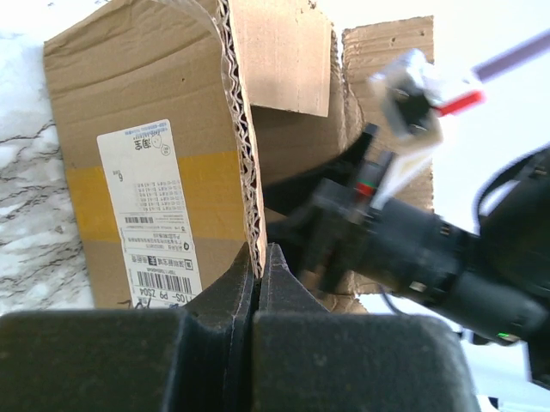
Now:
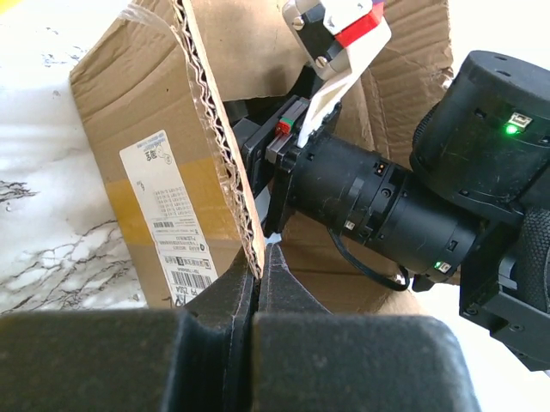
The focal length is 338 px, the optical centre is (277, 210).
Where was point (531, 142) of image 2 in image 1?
moved
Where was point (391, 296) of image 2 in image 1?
hidden
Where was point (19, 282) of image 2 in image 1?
out of view
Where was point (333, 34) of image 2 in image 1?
moved
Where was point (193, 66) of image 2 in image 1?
moved
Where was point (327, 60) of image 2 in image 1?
moved
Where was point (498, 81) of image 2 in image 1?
moved
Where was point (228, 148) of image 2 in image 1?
moved
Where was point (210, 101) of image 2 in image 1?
moved
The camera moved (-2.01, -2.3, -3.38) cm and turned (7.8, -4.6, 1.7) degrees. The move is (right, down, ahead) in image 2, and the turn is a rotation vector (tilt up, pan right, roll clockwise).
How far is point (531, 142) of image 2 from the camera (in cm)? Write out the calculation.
In image 1: it moved, so can't triangulate
Depth by eye ≈ 14.1 cm
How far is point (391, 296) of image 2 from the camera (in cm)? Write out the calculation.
In image 1: hidden, so can't triangulate
Depth by eye ≈ 29.2 cm
